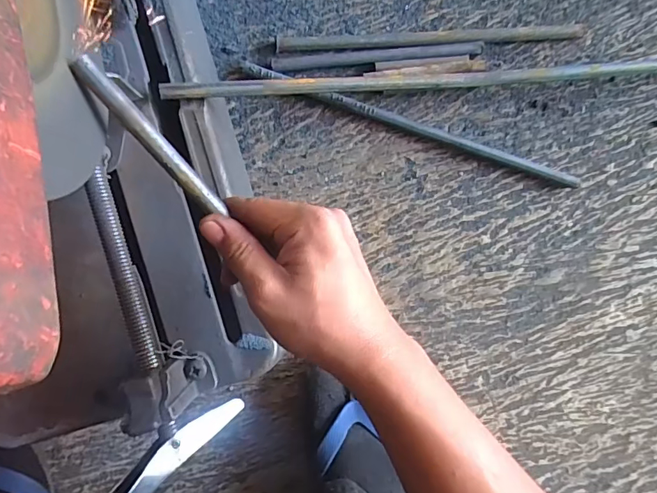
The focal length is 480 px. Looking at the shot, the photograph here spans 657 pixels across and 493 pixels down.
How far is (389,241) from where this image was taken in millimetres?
460

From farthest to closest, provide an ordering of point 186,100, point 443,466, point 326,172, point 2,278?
point 326,172 → point 186,100 → point 443,466 → point 2,278

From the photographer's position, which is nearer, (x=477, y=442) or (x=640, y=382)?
(x=477, y=442)

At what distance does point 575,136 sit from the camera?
461mm

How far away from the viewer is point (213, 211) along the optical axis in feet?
0.875

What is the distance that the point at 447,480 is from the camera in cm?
23.0

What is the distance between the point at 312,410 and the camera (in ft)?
1.379

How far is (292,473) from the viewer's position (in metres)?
0.470

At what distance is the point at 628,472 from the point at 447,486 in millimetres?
351

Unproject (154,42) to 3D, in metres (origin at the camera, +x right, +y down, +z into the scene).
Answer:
(-0.141, -0.166, 0.387)

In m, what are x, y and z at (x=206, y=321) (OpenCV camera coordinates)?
(-0.101, 0.062, 0.393)

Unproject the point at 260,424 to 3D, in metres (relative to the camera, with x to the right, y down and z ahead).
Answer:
(-0.066, 0.173, 0.462)

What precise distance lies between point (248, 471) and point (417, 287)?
0.797 ft

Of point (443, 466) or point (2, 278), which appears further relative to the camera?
point (443, 466)

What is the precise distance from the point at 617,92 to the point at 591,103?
28 millimetres

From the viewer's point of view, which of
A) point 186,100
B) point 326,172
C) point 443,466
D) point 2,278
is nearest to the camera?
point 2,278

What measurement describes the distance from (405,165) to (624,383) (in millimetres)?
303

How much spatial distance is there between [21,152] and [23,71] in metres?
0.028

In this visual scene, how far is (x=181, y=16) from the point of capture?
402 mm

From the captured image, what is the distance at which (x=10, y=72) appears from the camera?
13.4 cm

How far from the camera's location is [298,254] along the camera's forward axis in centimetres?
24.8

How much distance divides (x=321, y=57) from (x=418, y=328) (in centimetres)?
27.6

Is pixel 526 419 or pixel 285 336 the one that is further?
pixel 526 419
